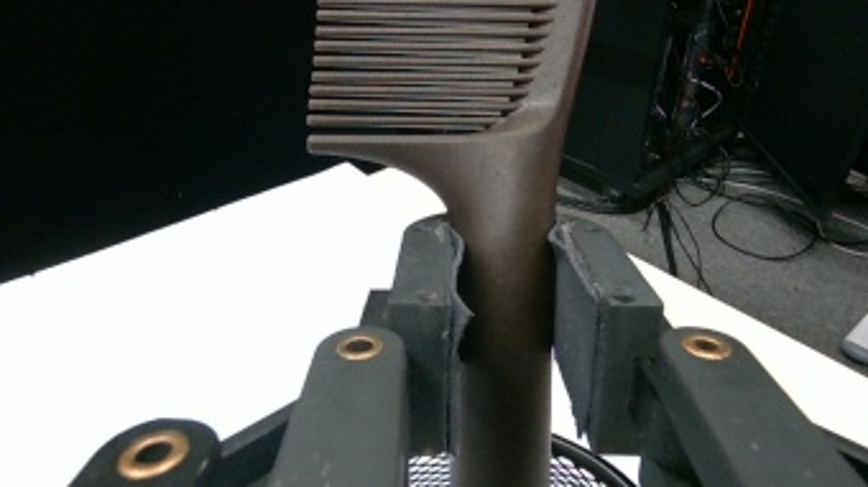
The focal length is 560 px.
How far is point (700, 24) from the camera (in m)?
1.561
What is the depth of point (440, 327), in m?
0.075
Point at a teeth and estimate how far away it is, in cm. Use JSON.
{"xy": [435, 3], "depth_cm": 9.6}
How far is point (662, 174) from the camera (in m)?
1.610
